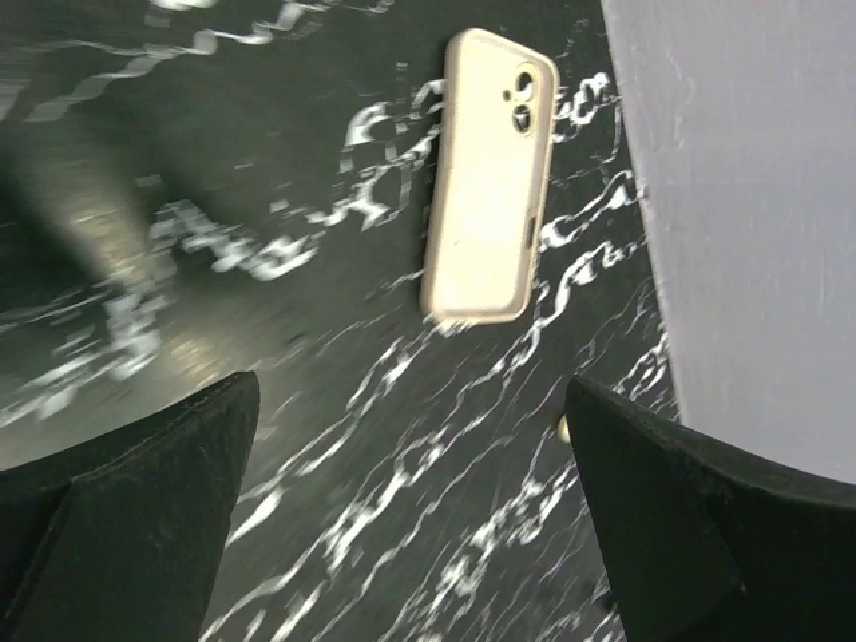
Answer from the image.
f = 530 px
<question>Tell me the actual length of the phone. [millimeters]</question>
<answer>Lengthwise, the phone comes in at around 155 mm.</answer>
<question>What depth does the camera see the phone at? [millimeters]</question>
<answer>In camera coordinates, the phone has a depth of 285 mm.</answer>
